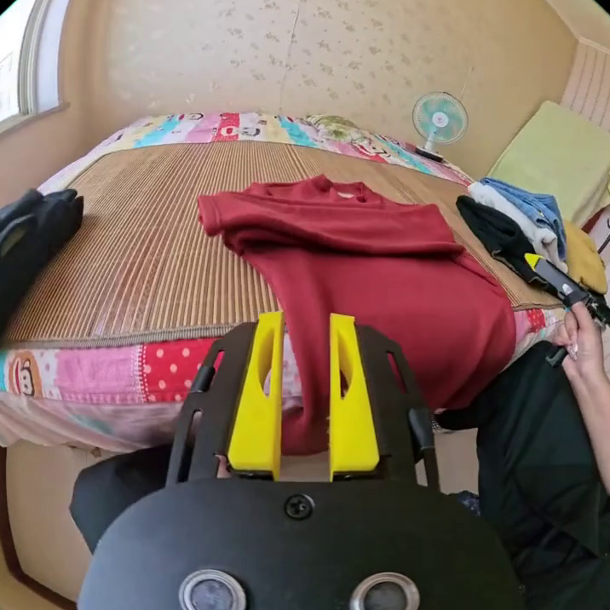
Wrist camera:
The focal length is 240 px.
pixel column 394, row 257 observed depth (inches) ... 14.3
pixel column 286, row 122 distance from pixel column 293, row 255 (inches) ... 51.5
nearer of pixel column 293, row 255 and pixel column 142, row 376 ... pixel column 142, row 376
